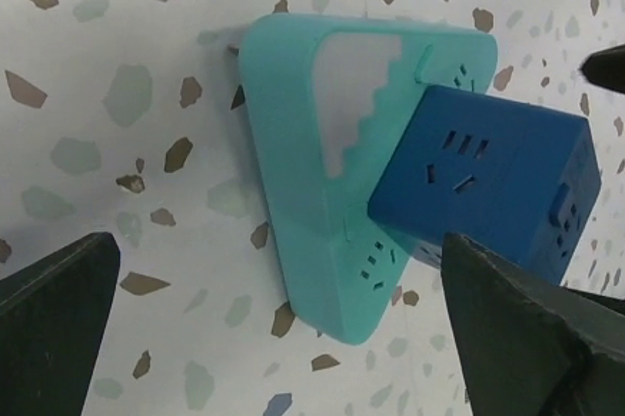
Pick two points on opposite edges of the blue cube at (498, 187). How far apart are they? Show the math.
True size ≈ 7.8 cm
Opposite edges: (388, 165), (591, 207)
Size in pixels = √((591 - 388)² + (207 - 165)²) = 207 px
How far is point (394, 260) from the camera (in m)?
0.234
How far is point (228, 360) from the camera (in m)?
0.227
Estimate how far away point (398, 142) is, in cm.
21.2
